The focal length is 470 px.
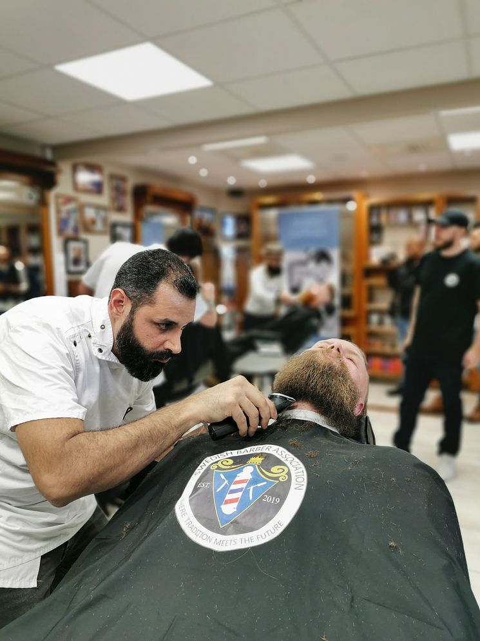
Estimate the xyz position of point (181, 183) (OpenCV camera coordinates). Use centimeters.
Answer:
(-85, -199, 684)

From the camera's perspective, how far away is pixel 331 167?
6.00m

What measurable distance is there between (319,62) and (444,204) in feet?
12.5

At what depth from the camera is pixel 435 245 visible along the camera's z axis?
295 cm

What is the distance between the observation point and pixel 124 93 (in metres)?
3.30

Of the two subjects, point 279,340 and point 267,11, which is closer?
point 267,11

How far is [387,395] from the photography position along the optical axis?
526 centimetres

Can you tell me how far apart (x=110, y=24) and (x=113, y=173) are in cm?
343

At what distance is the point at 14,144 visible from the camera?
4428 mm

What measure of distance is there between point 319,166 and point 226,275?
2.62m

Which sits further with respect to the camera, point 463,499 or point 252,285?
point 252,285

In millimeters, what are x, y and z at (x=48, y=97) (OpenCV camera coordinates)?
(-1360, -1582, 3344)

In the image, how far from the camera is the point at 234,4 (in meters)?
2.17

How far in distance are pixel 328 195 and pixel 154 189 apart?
263cm

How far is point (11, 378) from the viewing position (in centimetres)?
102

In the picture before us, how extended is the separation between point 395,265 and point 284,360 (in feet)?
9.54

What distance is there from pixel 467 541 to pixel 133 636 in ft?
5.84

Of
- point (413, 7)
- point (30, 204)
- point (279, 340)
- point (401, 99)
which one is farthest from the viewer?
point (30, 204)

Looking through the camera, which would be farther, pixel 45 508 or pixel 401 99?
pixel 401 99

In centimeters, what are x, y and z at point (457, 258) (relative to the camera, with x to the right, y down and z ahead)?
(133, -38, 288)

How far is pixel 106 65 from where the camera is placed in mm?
2847

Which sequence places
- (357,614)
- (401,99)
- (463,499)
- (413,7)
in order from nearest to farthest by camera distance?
(357,614) < (413,7) < (463,499) < (401,99)

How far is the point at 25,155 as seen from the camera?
14.4 feet
